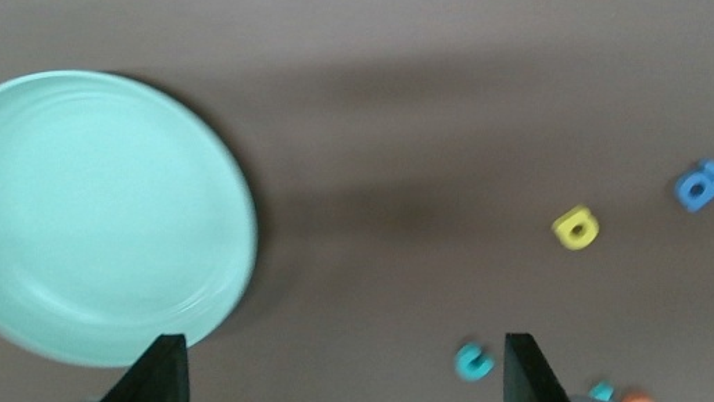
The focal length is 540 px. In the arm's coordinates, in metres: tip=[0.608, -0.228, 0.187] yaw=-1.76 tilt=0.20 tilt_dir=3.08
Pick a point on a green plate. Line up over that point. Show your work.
Green plate: at (94, 222)
Spot straight below the gripper: (356, 152)
Gap right in the picture ≈ -0.174 m
Gap up in the picture ≈ -0.039 m
Picture right, in the arm's axes = (cos(yaw), sin(yaw)) = (cos(-1.76), sin(-1.76)) = (-0.188, -0.982)
Picture up, in the arm's axes = (-sin(yaw), cos(yaw)) = (0.982, -0.188)
Move = gap right * picture right + gap up * picture up = -0.174 * (-0.188, -0.982) + (-0.039) * (0.982, -0.188) = (-0.006, 0.178) m
Goal = tip + move = (0.608, -0.228) + (-0.006, 0.178) = (0.602, -0.050) m
Distance to move = sqrt((-0.006)^2 + 0.178^2) = 0.178 m
Lined up before moving (within 0.02 m)? 0.178 >= 0.02, so no
